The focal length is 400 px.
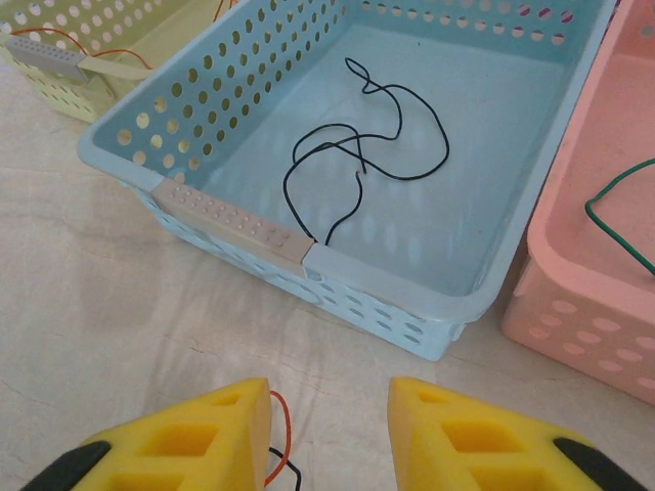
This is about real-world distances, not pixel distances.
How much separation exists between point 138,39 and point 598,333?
472 millimetres

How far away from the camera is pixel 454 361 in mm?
201

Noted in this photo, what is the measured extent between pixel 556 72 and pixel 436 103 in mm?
97

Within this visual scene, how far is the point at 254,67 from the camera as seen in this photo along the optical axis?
0.945 feet

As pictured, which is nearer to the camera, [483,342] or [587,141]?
[483,342]

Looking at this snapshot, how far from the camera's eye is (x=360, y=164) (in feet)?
0.923

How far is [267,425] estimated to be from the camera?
8.9 cm

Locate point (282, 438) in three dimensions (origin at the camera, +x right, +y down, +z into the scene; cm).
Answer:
(-1.9, 9.1, 19.1)

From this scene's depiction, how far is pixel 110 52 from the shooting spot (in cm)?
39.3

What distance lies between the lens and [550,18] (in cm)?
29.5

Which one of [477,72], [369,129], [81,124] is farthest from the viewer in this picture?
[81,124]

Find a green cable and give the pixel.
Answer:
(606,227)

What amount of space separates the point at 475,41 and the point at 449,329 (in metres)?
0.281

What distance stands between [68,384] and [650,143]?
382 mm

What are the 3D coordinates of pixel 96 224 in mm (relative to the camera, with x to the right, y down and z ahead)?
(-161, -16, 284)

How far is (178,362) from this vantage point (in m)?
0.219

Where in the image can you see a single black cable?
[363, 144]

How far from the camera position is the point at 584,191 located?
244 mm
